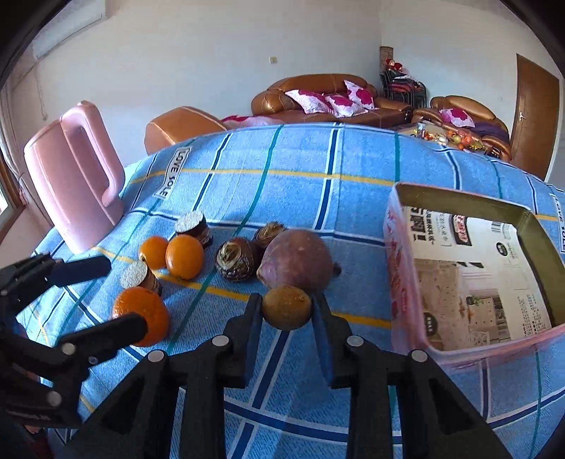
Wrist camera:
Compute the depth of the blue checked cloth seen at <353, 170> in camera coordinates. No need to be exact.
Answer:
0.23 m
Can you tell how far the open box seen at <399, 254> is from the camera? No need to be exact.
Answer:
0.13 m
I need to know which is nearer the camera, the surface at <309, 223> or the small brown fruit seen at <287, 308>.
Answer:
The small brown fruit seen at <287, 308>
